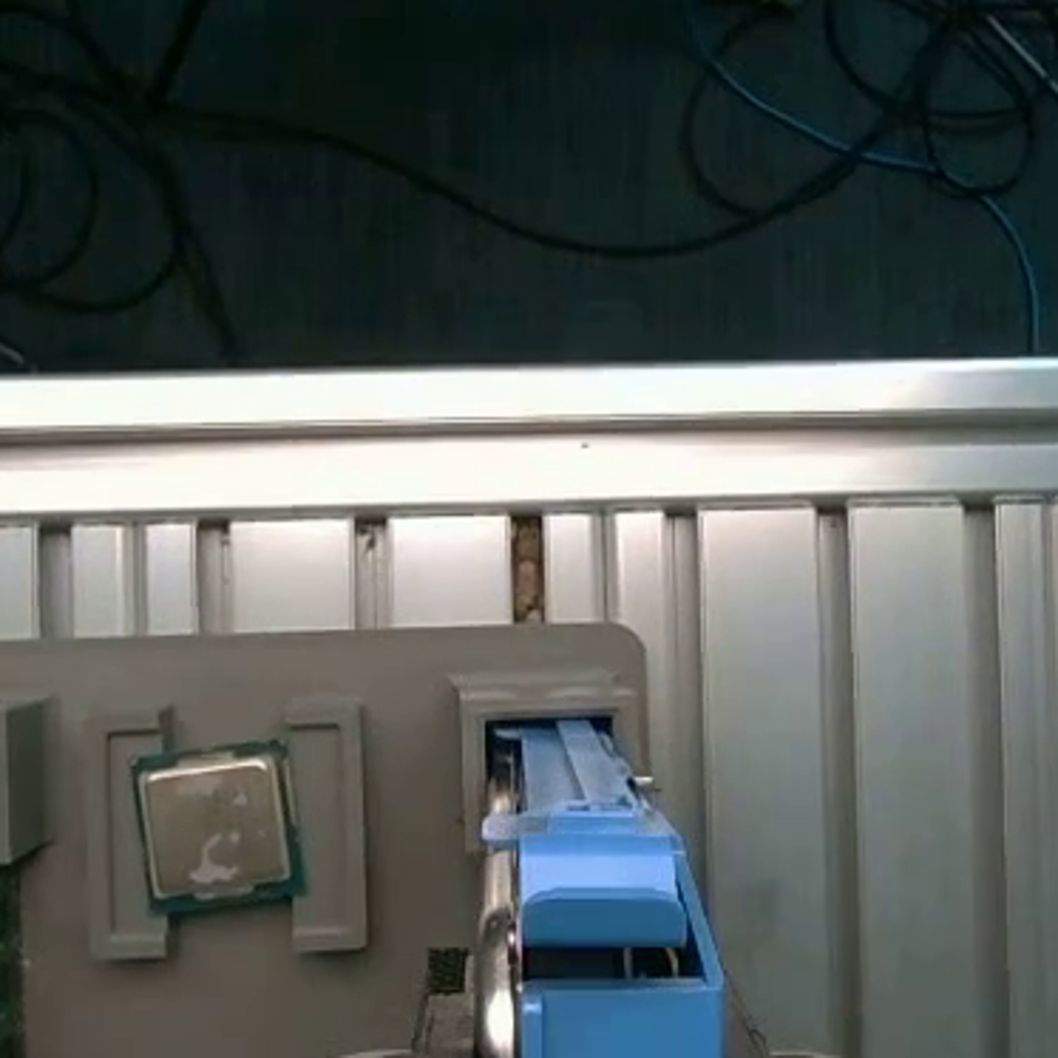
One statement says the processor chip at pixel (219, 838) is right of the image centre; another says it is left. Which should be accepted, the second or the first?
the second
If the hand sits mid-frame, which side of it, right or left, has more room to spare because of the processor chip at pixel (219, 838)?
right
